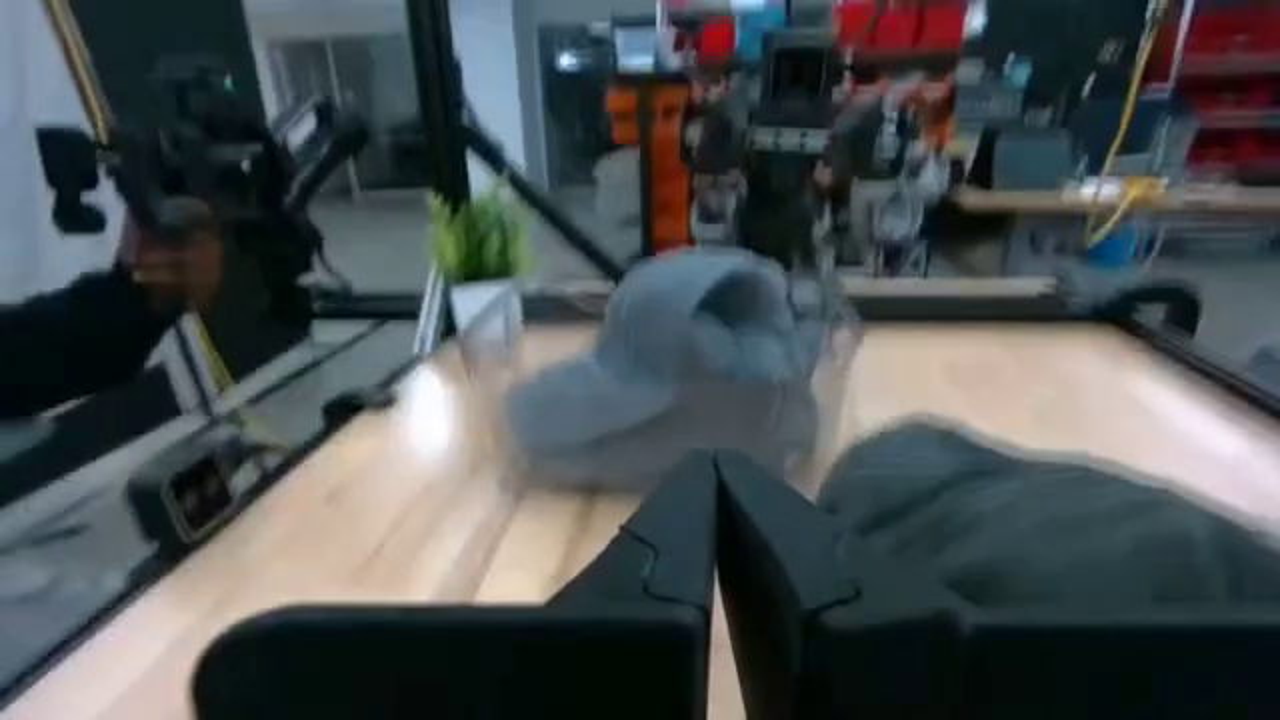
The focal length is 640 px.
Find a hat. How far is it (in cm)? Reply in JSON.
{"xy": [687, 383], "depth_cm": 38.4}
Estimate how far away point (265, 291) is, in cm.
82.4
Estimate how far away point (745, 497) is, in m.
0.08
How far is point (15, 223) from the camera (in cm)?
191.7
